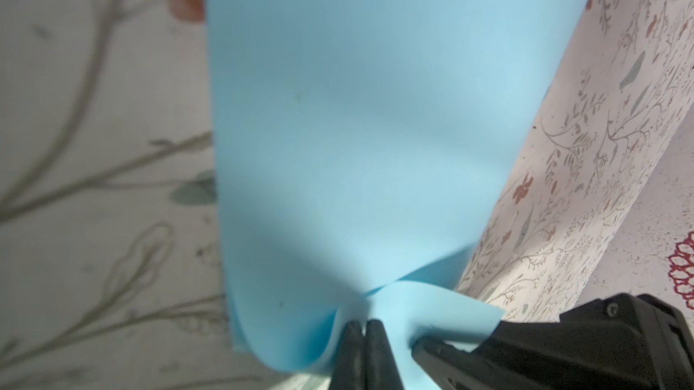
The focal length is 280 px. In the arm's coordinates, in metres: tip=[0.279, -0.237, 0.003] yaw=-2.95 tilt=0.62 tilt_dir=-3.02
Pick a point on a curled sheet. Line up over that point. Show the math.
Curled sheet: pixel (386, 44)
Going straight down, the gripper lands at: (357, 327)
Offset right in the image ≈ 0.008 m
Offset up in the image ≈ 0.085 m
Image right, in the arm's axes = (cos(yaw), sin(yaw)) = (cos(-2.95), sin(-2.95)) = (-0.982, -0.190)
Image up, in the arm's axes = (-sin(yaw), cos(yaw)) = (0.190, -0.982)
Move = offset right * image right + offset up * image up = 0.008 * (-0.982, -0.190) + 0.085 * (0.190, -0.982) = (0.008, -0.085) m
Goal = tip + move = (0.279, -0.237) + (0.008, -0.085) = (0.287, -0.322) m
Length of the move = sqrt(0.008^2 + (-0.085)^2) = 0.085 m
Lined up to begin with (within 0.02 m)? 0.085 >= 0.02, so no
